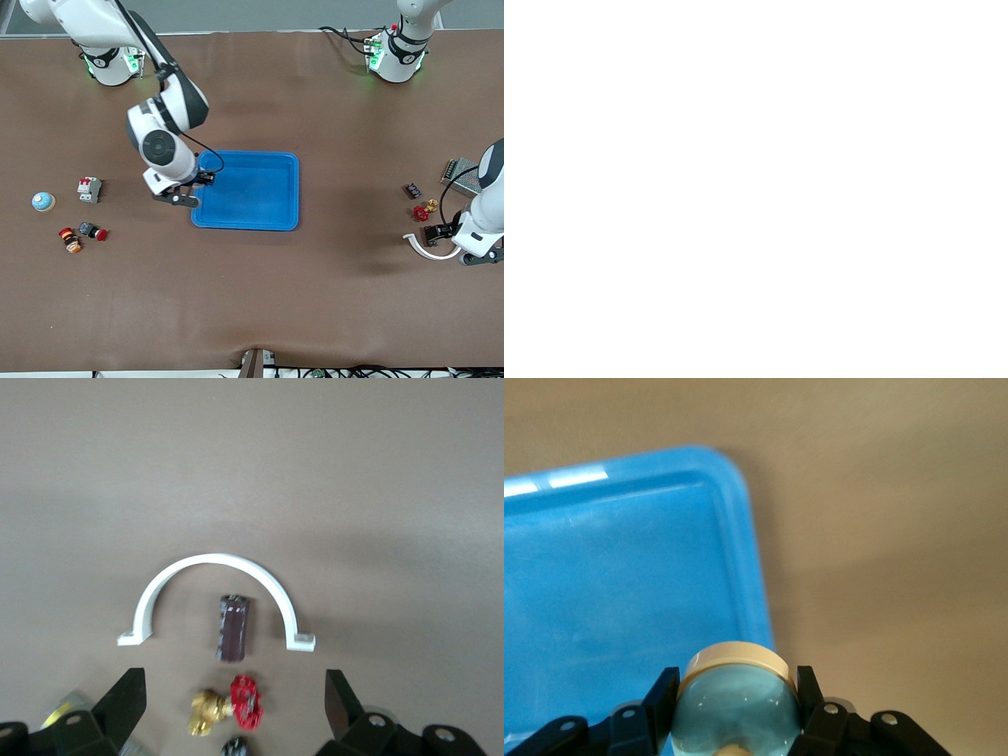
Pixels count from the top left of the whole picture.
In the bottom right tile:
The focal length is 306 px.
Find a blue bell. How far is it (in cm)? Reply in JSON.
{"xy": [736, 703], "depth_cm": 12.3}
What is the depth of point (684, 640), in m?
0.269
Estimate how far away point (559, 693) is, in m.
0.284
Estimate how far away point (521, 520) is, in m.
0.234
